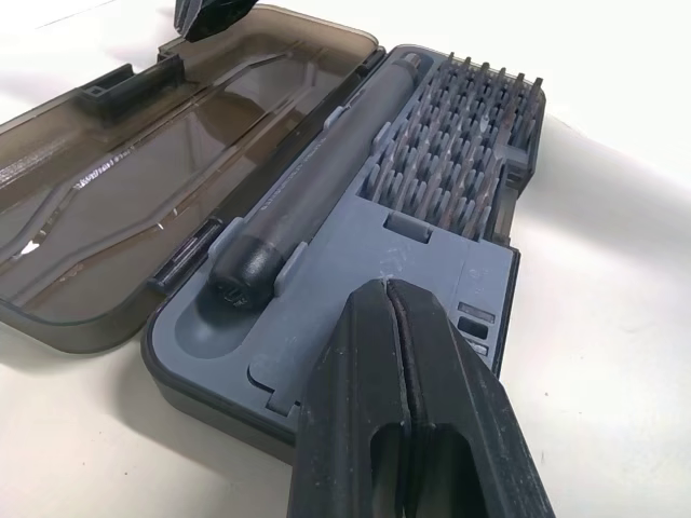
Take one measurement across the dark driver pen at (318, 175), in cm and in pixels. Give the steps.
True size ≈ 1.6 cm
Opposite edges: (299, 162), (342, 192)
Size in pixels = √((342 − 299)² + (192 − 162)²) = 52 px
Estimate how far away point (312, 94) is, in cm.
20.2
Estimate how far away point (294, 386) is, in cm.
8.7
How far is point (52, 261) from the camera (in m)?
0.123
